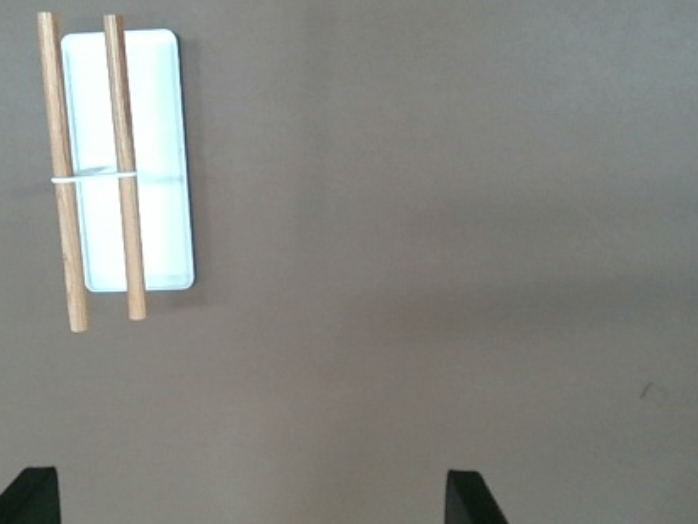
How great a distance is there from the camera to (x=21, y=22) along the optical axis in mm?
575

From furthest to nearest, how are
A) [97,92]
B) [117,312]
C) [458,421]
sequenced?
[458,421] → [117,312] → [97,92]

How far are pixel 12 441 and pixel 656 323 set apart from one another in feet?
2.16

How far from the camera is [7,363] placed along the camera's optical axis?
63.3 centimetres

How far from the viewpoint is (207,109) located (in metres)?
0.60

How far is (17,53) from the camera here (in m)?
0.58

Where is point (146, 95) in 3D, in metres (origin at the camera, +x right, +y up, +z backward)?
(-0.187, 0.153, -0.590)

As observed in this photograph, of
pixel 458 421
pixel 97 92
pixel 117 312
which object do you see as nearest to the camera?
pixel 97 92

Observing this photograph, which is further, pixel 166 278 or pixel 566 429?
pixel 566 429

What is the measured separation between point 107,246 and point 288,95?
224 millimetres

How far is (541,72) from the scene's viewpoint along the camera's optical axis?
2.018ft

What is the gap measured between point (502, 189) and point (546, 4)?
169 millimetres

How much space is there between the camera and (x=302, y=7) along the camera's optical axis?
1.935 feet

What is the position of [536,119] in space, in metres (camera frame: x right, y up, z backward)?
(0.172, 0.132, -0.623)

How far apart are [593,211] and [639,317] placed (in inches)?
4.63

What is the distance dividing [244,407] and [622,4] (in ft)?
1.70

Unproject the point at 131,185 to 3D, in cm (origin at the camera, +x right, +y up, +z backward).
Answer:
(-17.3, 6.1, -50.9)

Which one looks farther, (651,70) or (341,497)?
(341,497)

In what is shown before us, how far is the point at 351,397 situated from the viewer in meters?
0.66

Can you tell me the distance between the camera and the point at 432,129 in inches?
24.35

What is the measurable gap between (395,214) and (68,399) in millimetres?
377

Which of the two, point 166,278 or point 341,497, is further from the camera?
point 341,497

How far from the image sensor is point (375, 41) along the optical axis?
600 mm
